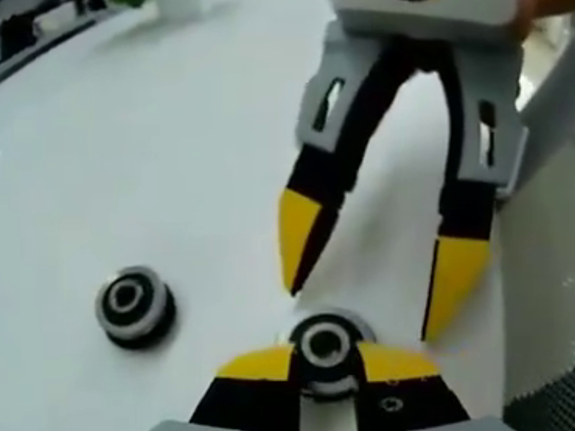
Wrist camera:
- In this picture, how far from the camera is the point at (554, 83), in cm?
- About 16.4 cm.
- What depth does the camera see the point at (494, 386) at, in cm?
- 11.6 cm.
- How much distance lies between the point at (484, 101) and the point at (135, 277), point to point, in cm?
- Close to 18.2 cm.
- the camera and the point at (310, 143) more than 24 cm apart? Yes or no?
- no
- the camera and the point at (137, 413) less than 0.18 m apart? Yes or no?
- yes
